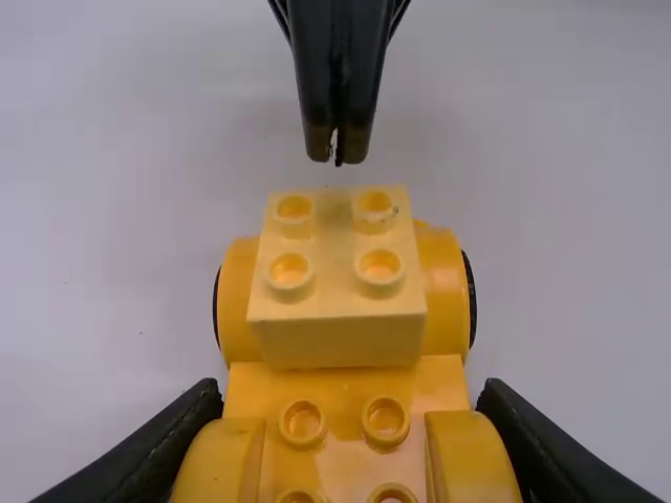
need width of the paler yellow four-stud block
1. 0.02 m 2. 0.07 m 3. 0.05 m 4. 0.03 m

4

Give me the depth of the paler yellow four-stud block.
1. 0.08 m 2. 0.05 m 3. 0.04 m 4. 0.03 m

1

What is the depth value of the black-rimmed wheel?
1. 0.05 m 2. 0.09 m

2

